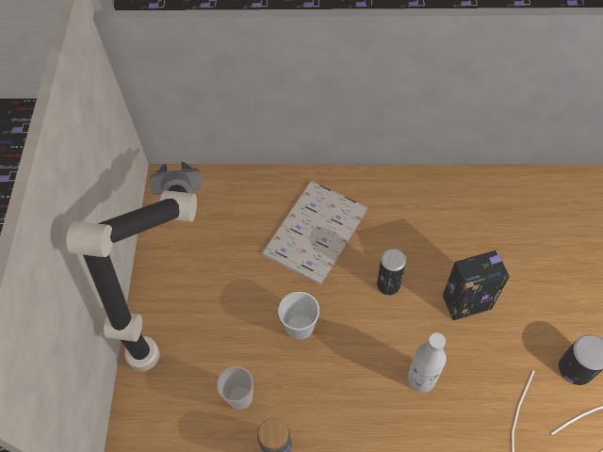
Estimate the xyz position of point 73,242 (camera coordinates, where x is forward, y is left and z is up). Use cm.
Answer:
(111.7, 36.7, -2.7)

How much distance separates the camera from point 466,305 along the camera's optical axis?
1.466m

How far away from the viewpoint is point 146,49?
1401 millimetres

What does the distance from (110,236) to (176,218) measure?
0.175m

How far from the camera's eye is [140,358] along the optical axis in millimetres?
1459

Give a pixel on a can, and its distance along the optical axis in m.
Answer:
(582,360), 1.363 m

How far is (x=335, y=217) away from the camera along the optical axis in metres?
1.653

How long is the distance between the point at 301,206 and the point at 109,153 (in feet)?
1.548

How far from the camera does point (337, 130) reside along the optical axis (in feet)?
5.318

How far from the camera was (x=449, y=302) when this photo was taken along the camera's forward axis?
1.516 metres

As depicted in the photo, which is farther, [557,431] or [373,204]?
[373,204]

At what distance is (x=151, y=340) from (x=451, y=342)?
0.649 metres

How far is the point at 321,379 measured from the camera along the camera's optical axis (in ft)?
4.823

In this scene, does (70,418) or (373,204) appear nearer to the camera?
(70,418)

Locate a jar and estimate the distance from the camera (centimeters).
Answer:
[274,436], 130.7 centimeters

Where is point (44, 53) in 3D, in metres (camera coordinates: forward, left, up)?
(2.641, 0.979, 0.659)

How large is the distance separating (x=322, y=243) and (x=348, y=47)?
1.524 feet

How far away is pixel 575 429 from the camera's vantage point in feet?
4.609

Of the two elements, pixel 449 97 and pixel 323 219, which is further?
pixel 323 219
